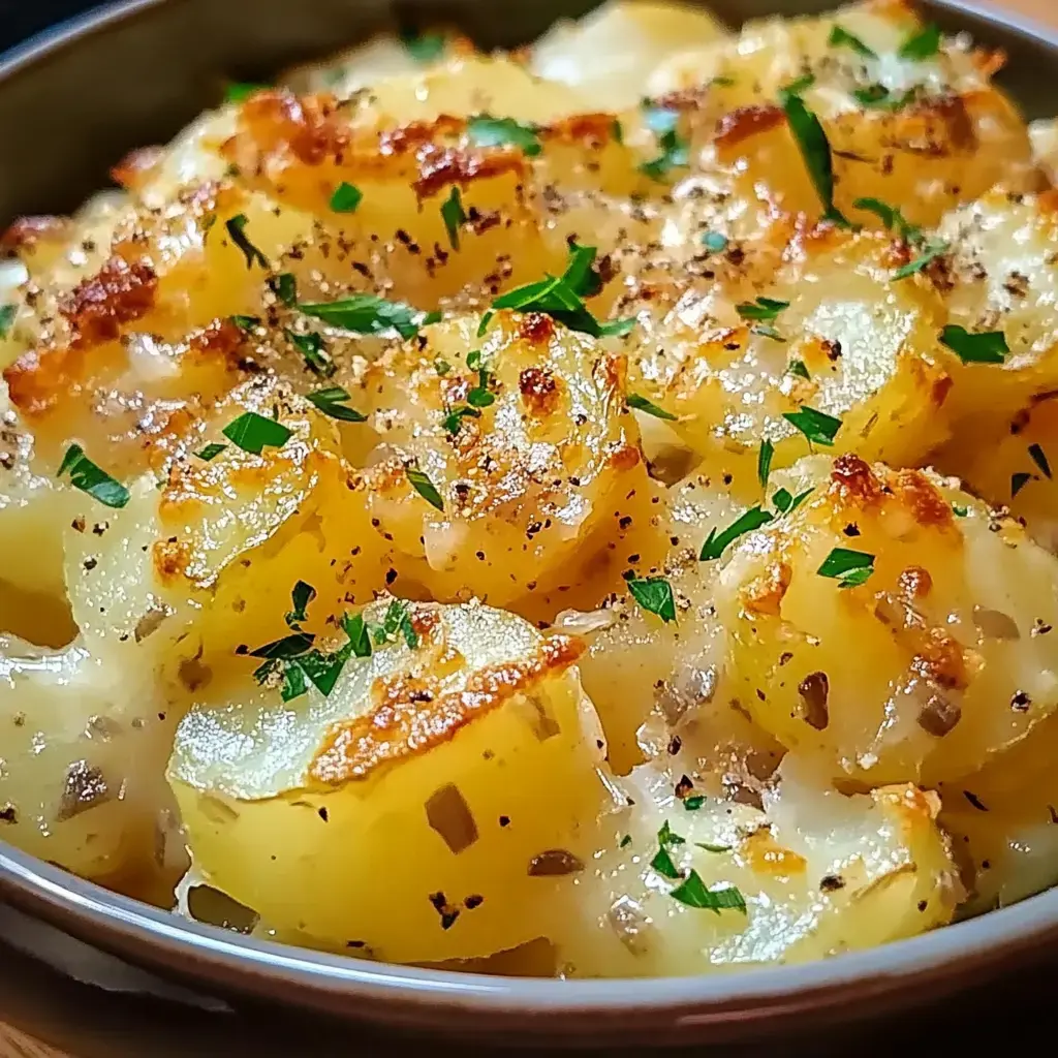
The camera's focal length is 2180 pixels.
How long is the green herb garnish @ 812,151 in actual size (cm)? Round it.
It measures roughly 2 cm.

gripper aperture needed for the sliced potato @ 404,790 (cm)? Round it.
That'd be about 4 cm.

Give your best guess for how wide the chopped parsley @ 562,301 is. (Unit: cm) Round it.
Around 1 cm, I'd say.

From the camera's point of view, is the sliced potato @ 404,790 or the green herb garnish @ 812,151 farther away?
I think the green herb garnish.

Give me the depth of the chopped parsley @ 562,301. (Unit: cm) Round it.
25 cm or so.

